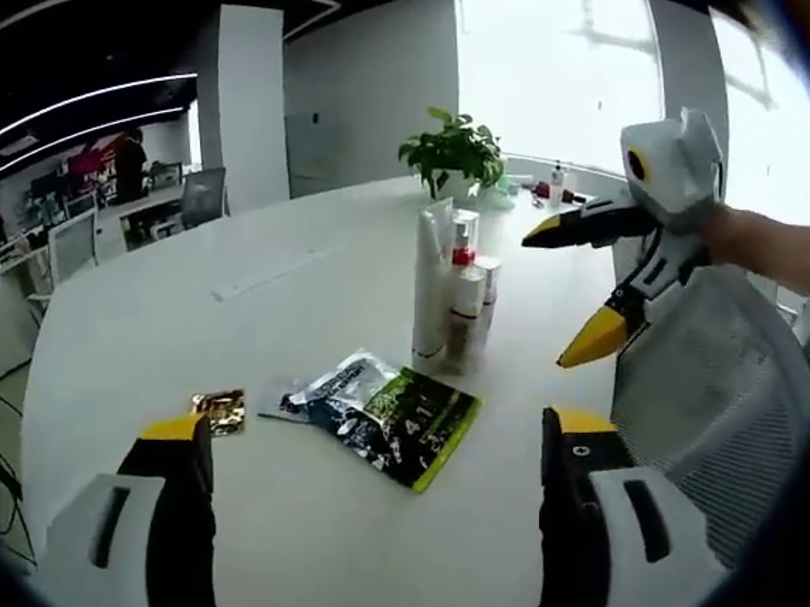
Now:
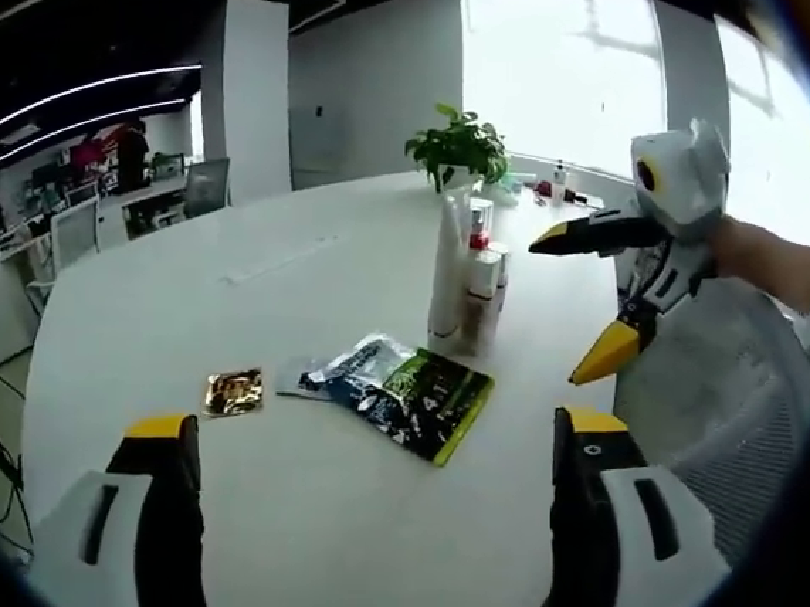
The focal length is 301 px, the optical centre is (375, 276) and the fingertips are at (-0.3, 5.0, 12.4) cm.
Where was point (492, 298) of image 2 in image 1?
[478, 316]
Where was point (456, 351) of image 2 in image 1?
[440, 370]
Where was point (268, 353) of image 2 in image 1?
[252, 374]
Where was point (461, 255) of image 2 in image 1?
[443, 273]
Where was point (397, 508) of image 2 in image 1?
[374, 535]
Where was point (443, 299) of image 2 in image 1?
[425, 318]
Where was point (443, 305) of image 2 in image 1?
[426, 324]
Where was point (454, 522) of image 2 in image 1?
[432, 550]
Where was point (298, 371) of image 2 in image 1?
[281, 392]
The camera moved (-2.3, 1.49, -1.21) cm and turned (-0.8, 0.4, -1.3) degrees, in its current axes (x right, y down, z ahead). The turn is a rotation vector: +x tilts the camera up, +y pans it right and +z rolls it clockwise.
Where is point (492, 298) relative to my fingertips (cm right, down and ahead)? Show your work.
Match in image 1: (478, 316)
Lens distortion: too large to triangulate
Depth ≈ 29.5 cm
Right of the camera ≈ 12.3 cm
Down from the camera ≈ 2.3 cm
Offset = (right, down, depth) − fingertips = (12.3, 2.3, 29.5) − (-0.3, 5.0, 12.4) = (12.6, -2.7, 17.1) cm
If I closed now, would that point be between the fingertips? no
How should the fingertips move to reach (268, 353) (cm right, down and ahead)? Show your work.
Match in image 1: (252, 374)
Lens distortion: too large to triangulate
Depth ≈ 33.5 cm
Right of the camera ≈ -12.7 cm
Down from the camera ≈ 9.2 cm
Offset = (right, down, depth) − fingertips = (-12.7, 9.2, 33.5) − (-0.3, 5.0, 12.4) = (-12.4, 4.2, 21.1) cm
If I closed now, would that point be between the fingertips? no
